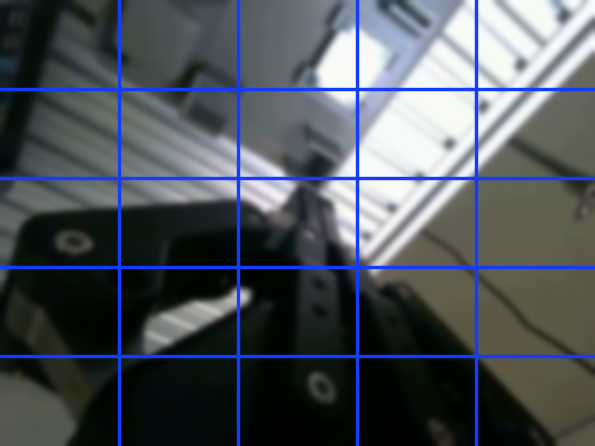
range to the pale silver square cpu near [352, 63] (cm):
27.4
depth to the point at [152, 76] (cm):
29.2
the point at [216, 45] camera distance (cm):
28.0
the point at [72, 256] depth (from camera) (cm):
6.6
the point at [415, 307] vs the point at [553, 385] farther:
point at [553, 385]
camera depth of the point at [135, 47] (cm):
15.4
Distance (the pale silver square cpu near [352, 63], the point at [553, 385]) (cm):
222.6
